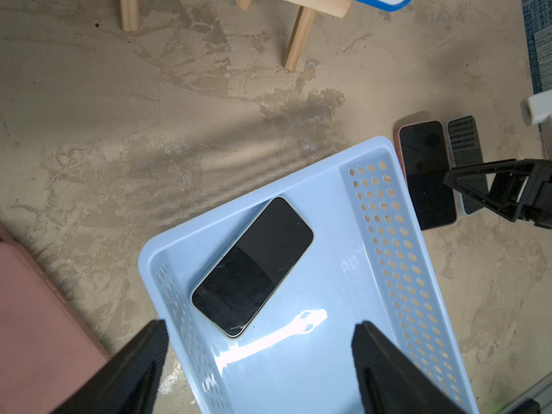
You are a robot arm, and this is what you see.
1. What lateral offset separates the pink phone near (21, 345) from the gripper's fingertips in m?
Approximately 0.197 metres to the left.
2. how far till the fingertips are even with the pink phone near (21, 345)
In m, please.
It's 0.056 metres.
3. How much should the hand move up or down, in its own frame, to line up with the pink phone near (21, 345) in m?
Approximately 0.096 metres down.
